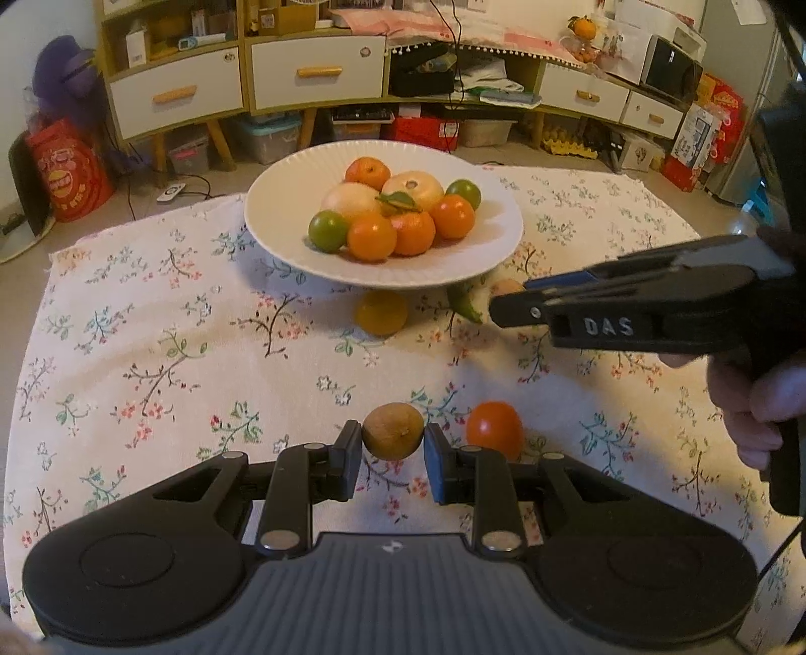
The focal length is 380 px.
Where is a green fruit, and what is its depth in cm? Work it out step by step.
Location: (328, 228)
Opposite edges: (314, 245), (342, 217)
Size in pixels = sqrt((342 - 314)^2 + (245 - 217)^2) = 40 px
Actual size ≈ 2.6 cm
Depth = focal length * actual size / size in pixels = 380 * 2.6 / 40 = 24.7 cm
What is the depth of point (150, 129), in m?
0.734
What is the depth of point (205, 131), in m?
0.858
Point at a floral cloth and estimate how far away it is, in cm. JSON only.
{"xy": [177, 346], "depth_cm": 21.4}
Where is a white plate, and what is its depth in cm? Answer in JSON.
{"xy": [283, 198], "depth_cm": 27.3}
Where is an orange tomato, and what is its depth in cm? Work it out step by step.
Location: (454, 217)
Opposite edges: (439, 202), (468, 233)
Size in pixels = sqrt((468 - 439)^2 + (233 - 202)^2) = 42 px
Actual size ≈ 3.1 cm
Depth = focal length * actual size / size in pixels = 380 * 3.1 / 42 = 28.0 cm
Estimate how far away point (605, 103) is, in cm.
105.6
